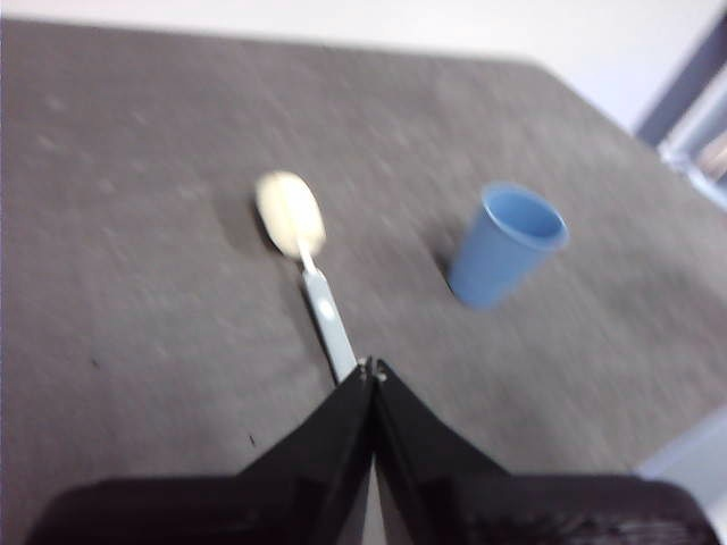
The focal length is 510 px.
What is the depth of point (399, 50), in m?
0.890
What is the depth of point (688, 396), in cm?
52.3
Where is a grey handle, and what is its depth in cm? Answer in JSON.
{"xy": [332, 329], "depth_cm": 42.2}
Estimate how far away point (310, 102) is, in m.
0.678
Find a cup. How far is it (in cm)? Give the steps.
Location: (506, 256)
Edge pixels: (485, 307), (534, 193)
Size in the image = √((534 − 485)² + (307 − 193)²) = 124 px
True size ≈ 12.1 cm
Distance from the camera = focal length × true size / size in the image = 510 × 12.1 / 124 = 49.8 cm
